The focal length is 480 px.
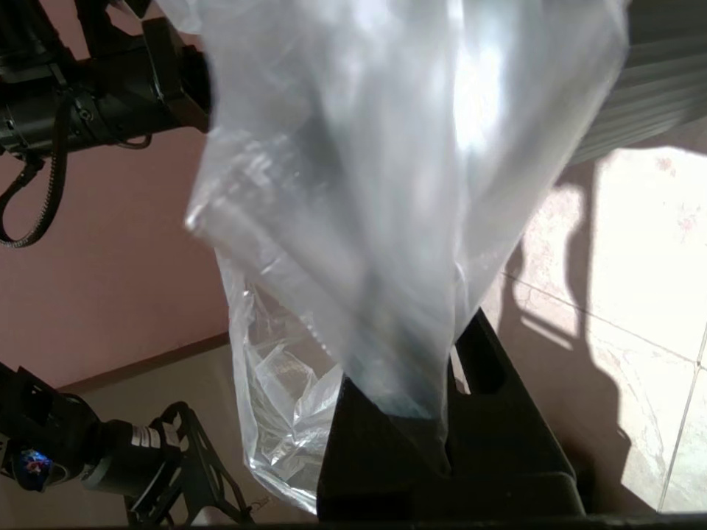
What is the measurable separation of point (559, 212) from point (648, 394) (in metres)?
0.198

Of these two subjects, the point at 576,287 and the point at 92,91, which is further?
the point at 576,287

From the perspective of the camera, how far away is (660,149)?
37.6 cm

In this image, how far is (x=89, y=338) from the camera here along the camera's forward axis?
764 mm

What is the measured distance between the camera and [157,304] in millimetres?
795

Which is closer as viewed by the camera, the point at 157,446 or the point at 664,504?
the point at 664,504

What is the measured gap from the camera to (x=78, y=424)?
0.556 m

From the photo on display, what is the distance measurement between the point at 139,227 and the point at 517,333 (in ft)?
1.872

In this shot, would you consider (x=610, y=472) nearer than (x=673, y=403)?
No

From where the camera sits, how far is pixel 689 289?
384 mm

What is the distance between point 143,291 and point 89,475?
0.300m

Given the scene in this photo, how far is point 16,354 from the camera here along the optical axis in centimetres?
72.1

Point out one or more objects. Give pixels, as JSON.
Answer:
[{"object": "bag", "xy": [381, 185]}, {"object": "bin", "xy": [683, 73]}]

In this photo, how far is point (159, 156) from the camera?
71.9cm

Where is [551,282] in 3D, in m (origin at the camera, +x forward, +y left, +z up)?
(0.523, -0.219, -0.019)

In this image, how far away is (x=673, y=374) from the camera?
419 mm

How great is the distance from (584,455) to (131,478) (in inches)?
21.12

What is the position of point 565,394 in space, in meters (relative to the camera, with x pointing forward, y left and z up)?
(0.550, -0.248, -0.152)
